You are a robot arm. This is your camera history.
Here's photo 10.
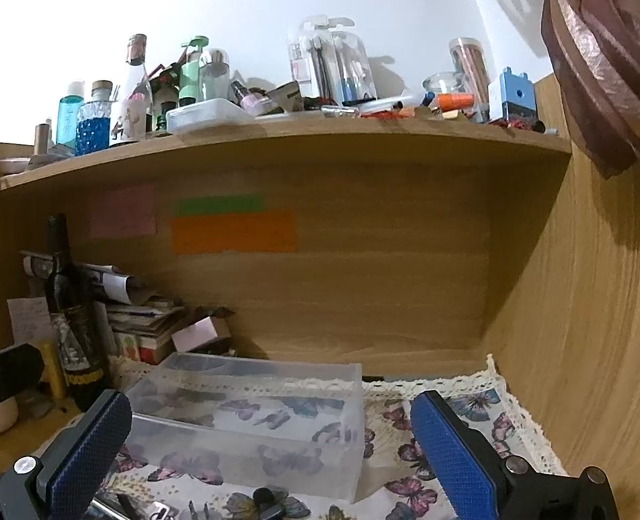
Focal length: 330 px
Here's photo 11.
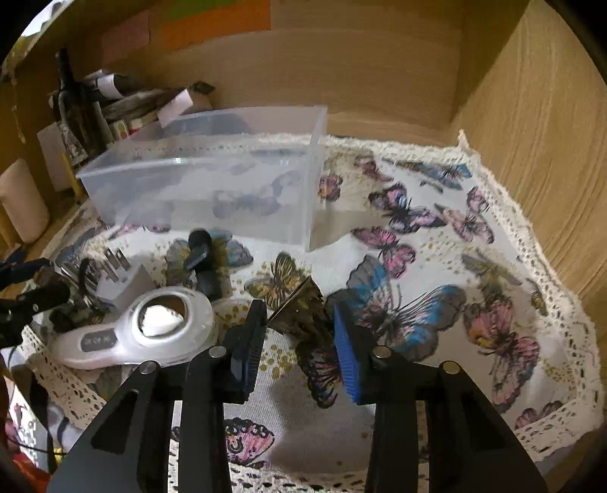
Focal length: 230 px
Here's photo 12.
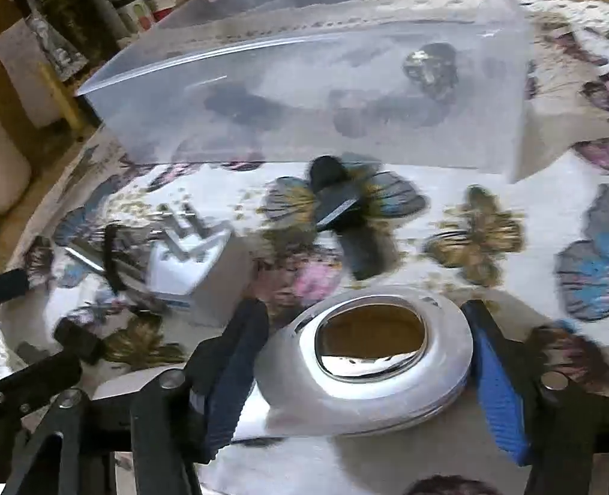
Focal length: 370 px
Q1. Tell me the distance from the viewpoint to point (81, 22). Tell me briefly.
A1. 266 millimeters.

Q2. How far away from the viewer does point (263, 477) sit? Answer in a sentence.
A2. It's 109 millimeters away.

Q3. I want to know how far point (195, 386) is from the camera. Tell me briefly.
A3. 80 millimeters from the camera.

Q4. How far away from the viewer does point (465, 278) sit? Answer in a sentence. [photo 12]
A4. It's roughly 128 millimeters from the lens.

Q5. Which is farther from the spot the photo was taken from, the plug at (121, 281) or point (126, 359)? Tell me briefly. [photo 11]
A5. The plug at (121, 281), by depth.

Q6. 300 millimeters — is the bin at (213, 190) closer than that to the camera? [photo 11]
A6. Yep

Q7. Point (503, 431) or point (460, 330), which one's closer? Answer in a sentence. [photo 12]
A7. That's point (503, 431).

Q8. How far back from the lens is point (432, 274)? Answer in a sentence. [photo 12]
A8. The camera is 134 millimeters from point (432, 274).

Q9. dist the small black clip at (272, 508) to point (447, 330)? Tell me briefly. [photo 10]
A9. Estimated: 399 millimeters.

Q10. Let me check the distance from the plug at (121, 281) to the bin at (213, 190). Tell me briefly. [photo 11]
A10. Somewhere around 91 millimeters.

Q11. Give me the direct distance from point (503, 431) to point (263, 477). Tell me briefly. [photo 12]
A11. Straight line: 80 millimeters.

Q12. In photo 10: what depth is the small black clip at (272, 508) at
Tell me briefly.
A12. Roughly 217 millimeters from the viewpoint.

